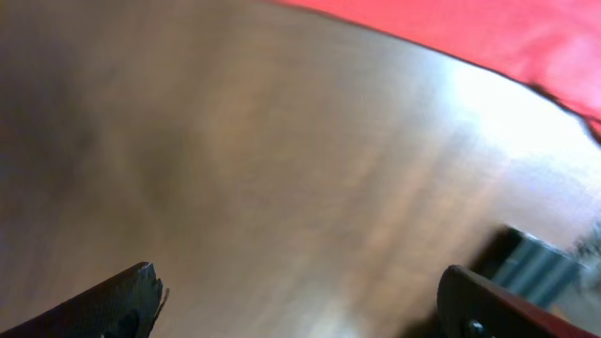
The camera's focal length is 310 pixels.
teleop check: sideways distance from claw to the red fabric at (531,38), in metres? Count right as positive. 0.152
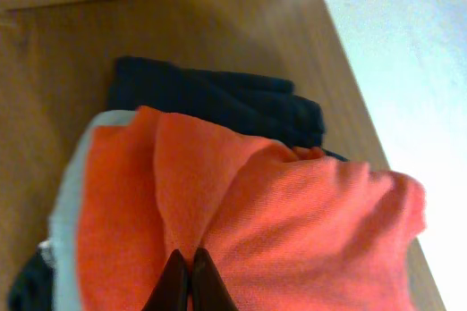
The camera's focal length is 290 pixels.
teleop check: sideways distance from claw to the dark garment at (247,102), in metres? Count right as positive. 0.053
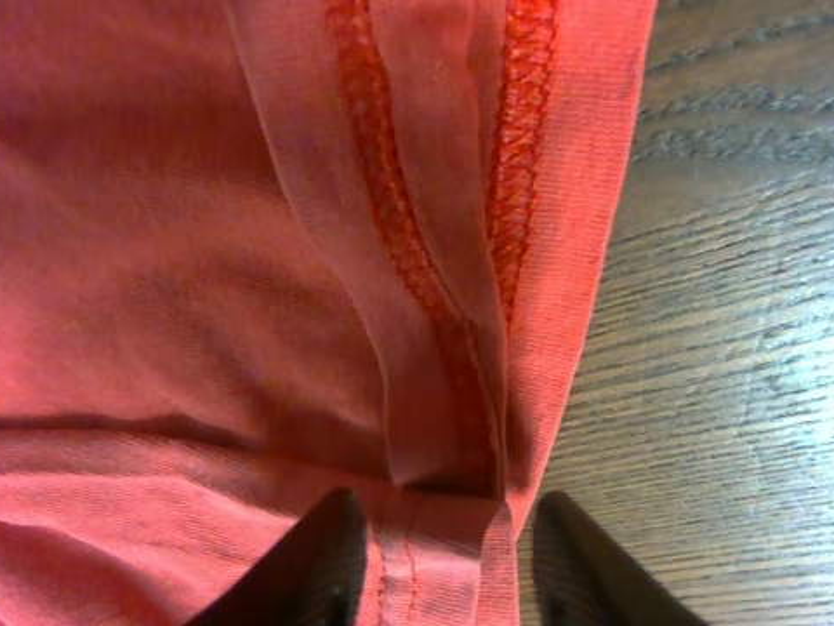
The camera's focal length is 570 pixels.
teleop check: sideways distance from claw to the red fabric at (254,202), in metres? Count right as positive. -0.032
